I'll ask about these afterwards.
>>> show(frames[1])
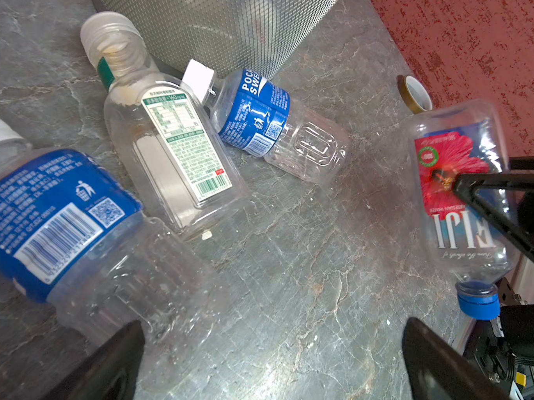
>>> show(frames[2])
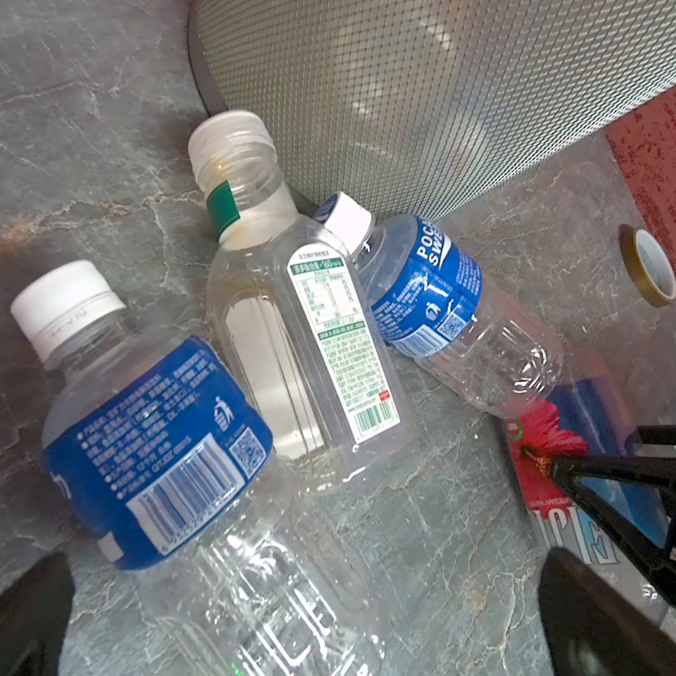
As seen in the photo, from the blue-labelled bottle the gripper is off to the right.
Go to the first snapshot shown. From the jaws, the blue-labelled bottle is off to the left as seen in the photo.
